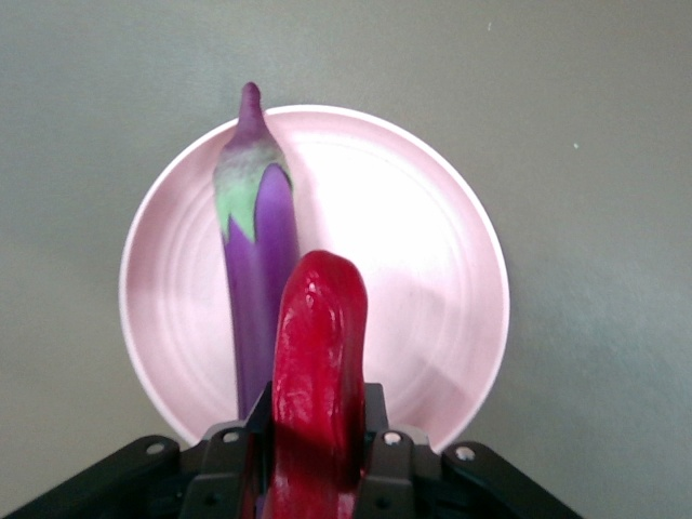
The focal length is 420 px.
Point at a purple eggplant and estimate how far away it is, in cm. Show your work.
Position in the image: (258, 270)
Edges: (224, 252), (297, 244)
Span in pixels = √((297 − 224)² + (252 − 244)²) = 73 px
True span ≈ 3.2 cm
Depth = focal length × true span / span in pixels = 420 × 3.2 / 73 = 18.4 cm
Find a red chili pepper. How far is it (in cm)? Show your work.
Position in the image: (315, 346)
Edges: (273, 383), (363, 387)
Span in pixels = √((363 − 273)² + (387 − 383)²) = 90 px
True span ≈ 2.8 cm
Depth = focal length × true span / span in pixels = 420 × 2.8 / 90 = 13.1 cm
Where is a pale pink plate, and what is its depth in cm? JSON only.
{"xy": [433, 270], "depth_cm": 22.0}
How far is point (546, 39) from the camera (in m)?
0.207
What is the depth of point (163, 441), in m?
0.112
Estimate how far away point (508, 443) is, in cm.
23.5
